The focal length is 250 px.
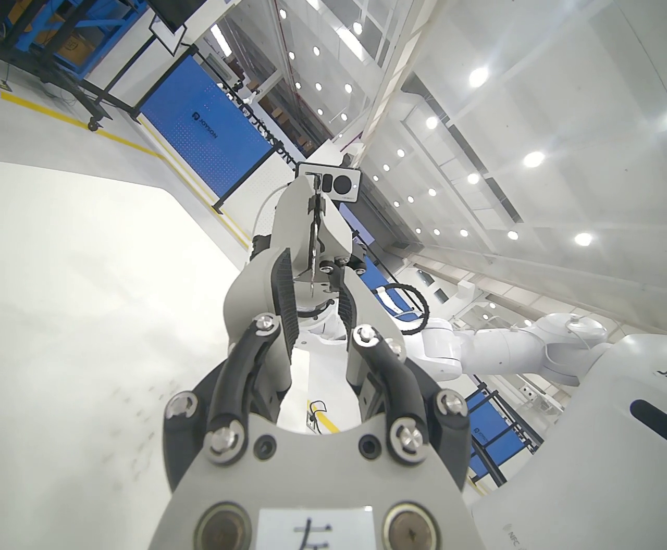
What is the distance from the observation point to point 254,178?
118.67 inches

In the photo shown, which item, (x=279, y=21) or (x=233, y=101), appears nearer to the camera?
(x=233, y=101)

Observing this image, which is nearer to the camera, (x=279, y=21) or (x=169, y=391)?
(x=169, y=391)

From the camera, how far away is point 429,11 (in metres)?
2.404

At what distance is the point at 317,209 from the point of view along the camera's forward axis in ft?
0.412

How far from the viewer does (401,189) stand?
19.464ft

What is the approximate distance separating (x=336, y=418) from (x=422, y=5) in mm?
3931

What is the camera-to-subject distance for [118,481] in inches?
7.27

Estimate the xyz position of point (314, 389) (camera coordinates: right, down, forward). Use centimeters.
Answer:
(-8.1, 97.2, 209.6)

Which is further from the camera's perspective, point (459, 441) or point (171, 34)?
point (171, 34)

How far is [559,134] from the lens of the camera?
2555mm

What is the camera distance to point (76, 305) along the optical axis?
0.825 feet

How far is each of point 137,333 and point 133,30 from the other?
3168 millimetres

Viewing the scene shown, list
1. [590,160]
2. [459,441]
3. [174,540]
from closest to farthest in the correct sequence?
1. [174,540]
2. [459,441]
3. [590,160]

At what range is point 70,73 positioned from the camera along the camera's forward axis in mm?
1610

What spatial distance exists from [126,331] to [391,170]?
6.223 meters

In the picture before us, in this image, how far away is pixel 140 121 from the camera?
110.23 inches

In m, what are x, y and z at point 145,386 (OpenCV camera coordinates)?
(-0.193, 0.121, 0.260)

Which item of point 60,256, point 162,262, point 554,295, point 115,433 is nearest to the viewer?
point 115,433

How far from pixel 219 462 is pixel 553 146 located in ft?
13.362

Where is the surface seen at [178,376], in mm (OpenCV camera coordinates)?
(-182, 127, 305)

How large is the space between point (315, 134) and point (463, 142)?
3429 millimetres

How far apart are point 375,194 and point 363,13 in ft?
11.657
